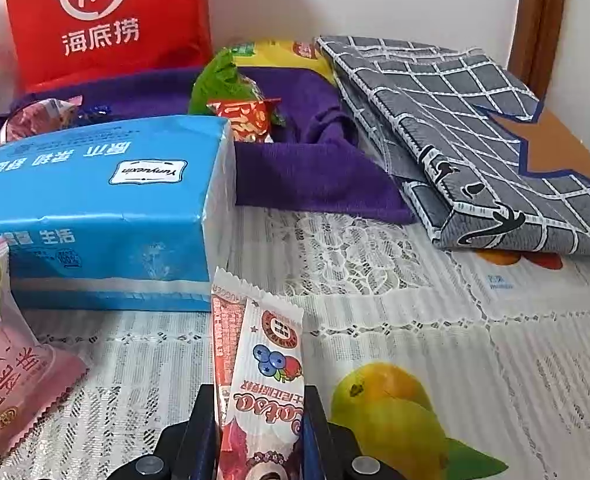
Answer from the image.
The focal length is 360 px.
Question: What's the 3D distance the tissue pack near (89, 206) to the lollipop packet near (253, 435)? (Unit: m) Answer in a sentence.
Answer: The actual distance between the tissue pack near (89, 206) and the lollipop packet near (253, 435) is close to 0.092 m.

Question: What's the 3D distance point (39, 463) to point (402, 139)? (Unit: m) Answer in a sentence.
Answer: The actual distance between point (39, 463) and point (402, 139) is close to 0.251 m.

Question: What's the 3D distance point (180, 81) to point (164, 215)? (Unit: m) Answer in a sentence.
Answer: The actual distance between point (180, 81) and point (164, 215) is close to 0.296 m.

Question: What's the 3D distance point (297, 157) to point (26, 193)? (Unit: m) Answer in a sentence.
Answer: The actual distance between point (297, 157) and point (26, 193) is close to 0.136 m.

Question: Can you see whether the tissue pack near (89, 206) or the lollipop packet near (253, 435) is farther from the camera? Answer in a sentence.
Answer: Of the pair the tissue pack near (89, 206) and the lollipop packet near (253, 435), the one farther out is the tissue pack.

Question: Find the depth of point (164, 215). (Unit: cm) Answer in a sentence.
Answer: From the viewpoint of this photo, point (164, 215) is 11.0 cm away.

